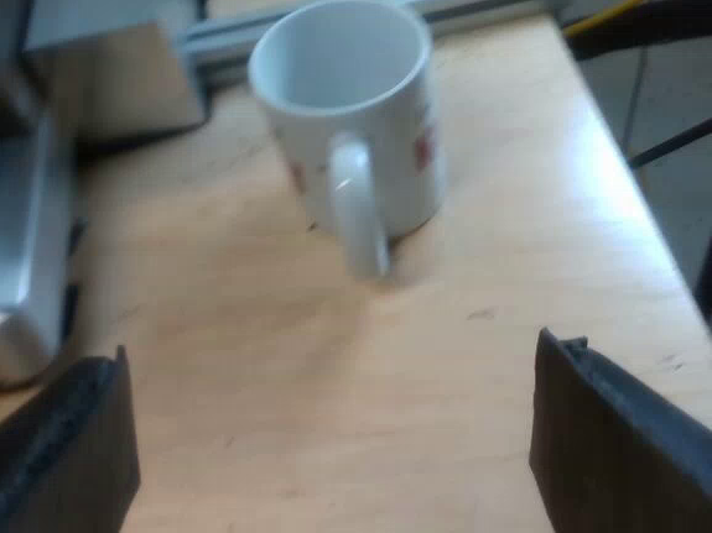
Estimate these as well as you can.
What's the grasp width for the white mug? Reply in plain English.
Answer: I'd put it at 7.0cm.
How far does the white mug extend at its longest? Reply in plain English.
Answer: Probably 11.7cm.
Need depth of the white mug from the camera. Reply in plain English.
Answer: About 30.8cm.
